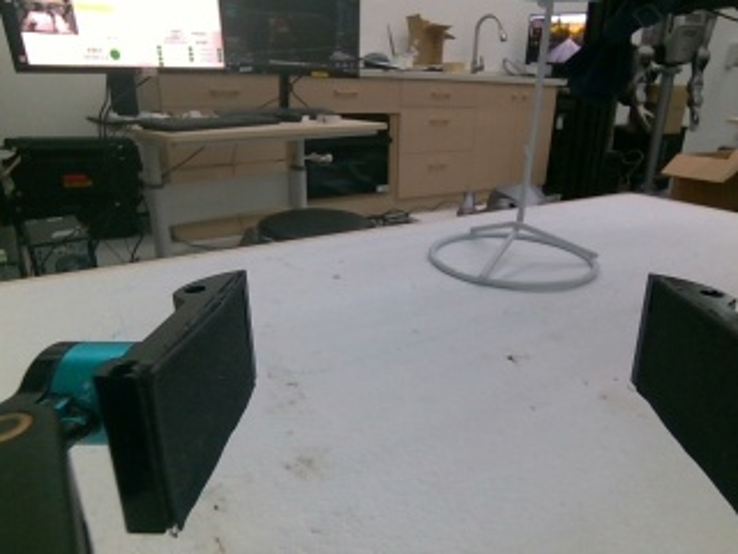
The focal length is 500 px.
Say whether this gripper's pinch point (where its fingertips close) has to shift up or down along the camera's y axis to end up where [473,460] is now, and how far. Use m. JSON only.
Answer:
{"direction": "down", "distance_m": 0.068}

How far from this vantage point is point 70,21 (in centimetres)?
141.3

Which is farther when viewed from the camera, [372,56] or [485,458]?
[372,56]

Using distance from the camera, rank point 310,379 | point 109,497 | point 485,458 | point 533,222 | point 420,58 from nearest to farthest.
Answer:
1. point 109,497
2. point 485,458
3. point 310,379
4. point 533,222
5. point 420,58

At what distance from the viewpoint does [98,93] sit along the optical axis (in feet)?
8.475

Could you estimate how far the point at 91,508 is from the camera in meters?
0.177

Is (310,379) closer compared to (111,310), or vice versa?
(310,379)

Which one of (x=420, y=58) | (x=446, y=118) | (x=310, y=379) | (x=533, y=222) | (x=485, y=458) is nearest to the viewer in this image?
(x=485, y=458)

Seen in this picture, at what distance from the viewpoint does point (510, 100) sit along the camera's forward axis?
2.650 metres

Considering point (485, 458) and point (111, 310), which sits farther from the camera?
point (111, 310)

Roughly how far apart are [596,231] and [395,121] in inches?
71.55

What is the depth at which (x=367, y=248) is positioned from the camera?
1.659 feet

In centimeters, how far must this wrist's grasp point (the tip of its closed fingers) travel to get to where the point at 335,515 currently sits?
10.2

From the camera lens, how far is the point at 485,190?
2.719 meters

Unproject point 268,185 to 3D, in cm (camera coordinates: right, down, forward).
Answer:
(-36.6, -33.4, 186.2)

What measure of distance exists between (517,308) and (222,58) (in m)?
1.618

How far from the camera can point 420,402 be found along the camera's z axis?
0.244 metres

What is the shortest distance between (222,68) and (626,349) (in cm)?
169.1

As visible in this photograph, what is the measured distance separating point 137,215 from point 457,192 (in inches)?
59.58

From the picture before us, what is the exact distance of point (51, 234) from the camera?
158.4cm

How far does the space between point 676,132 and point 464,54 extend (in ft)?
4.475

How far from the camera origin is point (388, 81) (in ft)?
7.245

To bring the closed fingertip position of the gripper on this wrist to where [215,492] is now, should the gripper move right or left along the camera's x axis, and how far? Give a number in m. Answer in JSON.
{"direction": "left", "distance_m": 0.071}

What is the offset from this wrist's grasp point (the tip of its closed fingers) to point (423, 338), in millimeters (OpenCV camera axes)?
(19, 31, 202)

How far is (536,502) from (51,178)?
7.386ft

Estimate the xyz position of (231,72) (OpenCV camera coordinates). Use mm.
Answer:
(-465, -695, 1725)

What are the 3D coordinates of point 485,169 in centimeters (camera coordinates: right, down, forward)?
(63.1, -57.8, 267.6)
